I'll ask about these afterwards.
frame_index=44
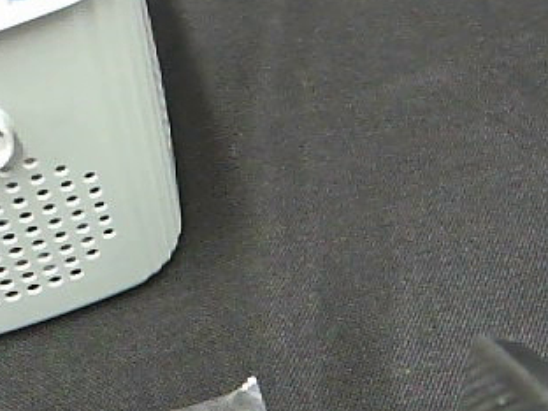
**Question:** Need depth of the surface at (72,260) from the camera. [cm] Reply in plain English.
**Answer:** The depth is 39.1 centimetres.

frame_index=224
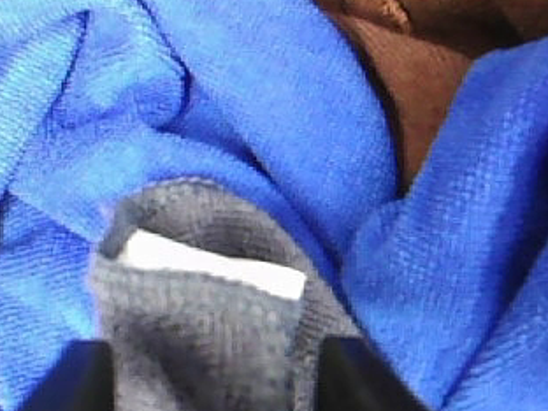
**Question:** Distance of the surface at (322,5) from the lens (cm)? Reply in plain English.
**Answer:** Looks like 20.0 centimetres.

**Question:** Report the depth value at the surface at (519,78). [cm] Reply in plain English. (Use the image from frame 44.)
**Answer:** The camera is 51.2 centimetres from the surface at (519,78).

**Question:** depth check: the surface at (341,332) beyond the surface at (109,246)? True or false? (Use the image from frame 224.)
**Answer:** True.

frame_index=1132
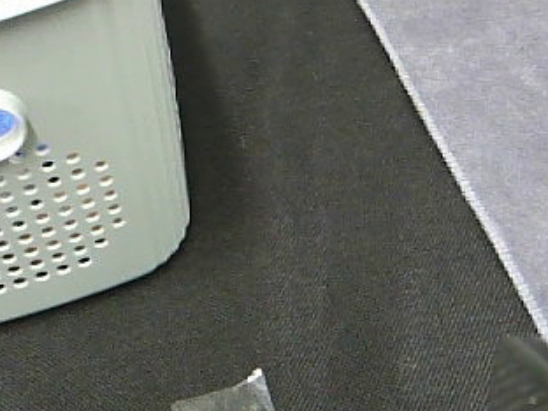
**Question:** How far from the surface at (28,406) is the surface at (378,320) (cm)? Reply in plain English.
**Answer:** ~16.6 centimetres

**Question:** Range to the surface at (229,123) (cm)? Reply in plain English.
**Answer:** Close to 49.9 centimetres.

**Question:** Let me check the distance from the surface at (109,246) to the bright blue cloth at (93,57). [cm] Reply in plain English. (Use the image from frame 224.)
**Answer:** 5.6 centimetres

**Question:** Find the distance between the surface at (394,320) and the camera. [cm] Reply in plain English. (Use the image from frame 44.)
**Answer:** About 41.5 centimetres from the camera.

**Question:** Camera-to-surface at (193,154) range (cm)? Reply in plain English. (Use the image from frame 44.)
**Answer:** Looks like 49.0 centimetres.

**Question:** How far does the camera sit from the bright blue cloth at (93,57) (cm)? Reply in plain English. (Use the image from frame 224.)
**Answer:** Approximately 17.2 centimetres.

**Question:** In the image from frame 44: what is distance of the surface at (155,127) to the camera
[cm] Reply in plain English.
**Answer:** 37.3 centimetres from the camera.

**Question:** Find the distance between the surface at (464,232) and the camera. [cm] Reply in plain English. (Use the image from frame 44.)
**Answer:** Maybe 44.5 centimetres.

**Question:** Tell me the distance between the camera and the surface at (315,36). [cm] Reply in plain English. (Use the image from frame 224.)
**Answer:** Approximately 17.0 centimetres.

